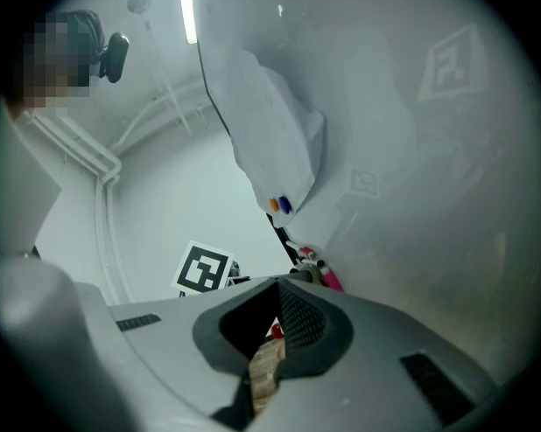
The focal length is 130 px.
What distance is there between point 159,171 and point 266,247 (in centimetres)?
179.7

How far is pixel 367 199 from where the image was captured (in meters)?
0.069

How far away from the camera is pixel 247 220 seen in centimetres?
149.2

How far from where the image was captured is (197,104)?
4.612 ft

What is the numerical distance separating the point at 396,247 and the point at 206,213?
1620 millimetres

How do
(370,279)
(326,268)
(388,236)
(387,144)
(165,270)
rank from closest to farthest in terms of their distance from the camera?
1. (387,144)
2. (388,236)
3. (370,279)
4. (326,268)
5. (165,270)

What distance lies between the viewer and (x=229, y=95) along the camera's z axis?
13.2 centimetres

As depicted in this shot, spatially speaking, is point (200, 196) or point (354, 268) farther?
point (200, 196)

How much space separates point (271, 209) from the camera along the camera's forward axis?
0.295 m

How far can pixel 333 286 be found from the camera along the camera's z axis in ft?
0.528

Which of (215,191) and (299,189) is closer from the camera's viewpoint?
(299,189)

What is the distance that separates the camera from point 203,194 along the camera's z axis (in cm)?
150.4

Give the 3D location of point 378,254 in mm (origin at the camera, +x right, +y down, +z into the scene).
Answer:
(77, 28, 76)

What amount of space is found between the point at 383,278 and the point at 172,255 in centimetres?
177.0

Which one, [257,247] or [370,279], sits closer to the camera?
[370,279]

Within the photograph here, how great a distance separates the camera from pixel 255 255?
1.410 m

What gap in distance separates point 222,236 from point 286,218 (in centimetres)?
132.7

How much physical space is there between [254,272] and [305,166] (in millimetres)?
1443

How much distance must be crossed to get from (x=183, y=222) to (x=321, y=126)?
5.593 feet

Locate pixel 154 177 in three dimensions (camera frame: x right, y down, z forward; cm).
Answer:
(-162.2, -52.3, 147.5)

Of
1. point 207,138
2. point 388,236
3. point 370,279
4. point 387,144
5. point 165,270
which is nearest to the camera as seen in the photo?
point 387,144

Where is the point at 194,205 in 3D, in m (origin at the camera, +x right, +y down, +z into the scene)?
(-0.905, -0.128, 1.462)

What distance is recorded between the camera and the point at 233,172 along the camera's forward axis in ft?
5.282
